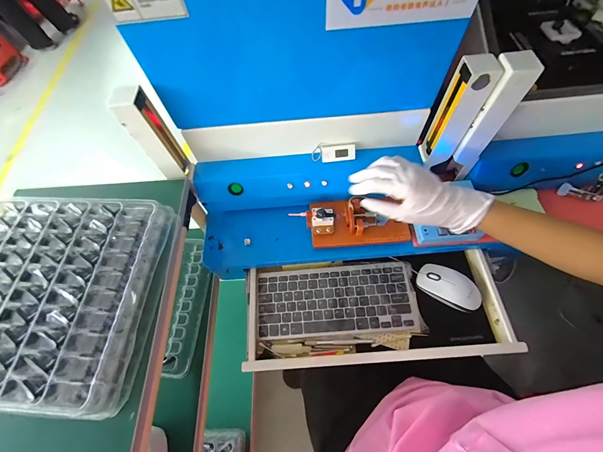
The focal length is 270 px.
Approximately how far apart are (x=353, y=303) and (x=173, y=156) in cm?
38.6

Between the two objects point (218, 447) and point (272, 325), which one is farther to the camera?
point (218, 447)

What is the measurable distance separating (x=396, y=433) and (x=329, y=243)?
0.27m

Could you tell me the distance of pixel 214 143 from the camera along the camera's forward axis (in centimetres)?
43.9

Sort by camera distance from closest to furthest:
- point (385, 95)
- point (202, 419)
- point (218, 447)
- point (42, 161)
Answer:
point (385, 95)
point (202, 419)
point (218, 447)
point (42, 161)

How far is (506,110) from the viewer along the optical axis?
1.166 ft

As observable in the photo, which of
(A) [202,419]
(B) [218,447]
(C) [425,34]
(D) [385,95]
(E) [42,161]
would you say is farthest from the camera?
(E) [42,161]

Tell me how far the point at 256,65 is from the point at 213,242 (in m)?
0.30

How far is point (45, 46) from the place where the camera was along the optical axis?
187.7 cm

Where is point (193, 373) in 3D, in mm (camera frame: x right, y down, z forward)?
(-193, 263, 482)

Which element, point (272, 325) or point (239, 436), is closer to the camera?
point (272, 325)

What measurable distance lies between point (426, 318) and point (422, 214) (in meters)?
0.22

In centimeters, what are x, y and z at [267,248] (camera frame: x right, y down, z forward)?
(-6.3, 4.0, 49.2)

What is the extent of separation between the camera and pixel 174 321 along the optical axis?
0.50 m

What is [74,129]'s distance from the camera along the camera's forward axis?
1.55 metres

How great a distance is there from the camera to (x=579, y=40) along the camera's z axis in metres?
0.46

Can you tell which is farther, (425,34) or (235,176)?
(235,176)

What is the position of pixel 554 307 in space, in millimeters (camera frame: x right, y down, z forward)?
(899, 291, 969)

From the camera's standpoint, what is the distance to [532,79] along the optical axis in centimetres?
31.6

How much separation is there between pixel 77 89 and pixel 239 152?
1.83 meters

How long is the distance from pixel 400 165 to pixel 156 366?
0.41 m

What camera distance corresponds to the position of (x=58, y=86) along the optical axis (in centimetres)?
162.7

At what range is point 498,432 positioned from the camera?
24.4 centimetres
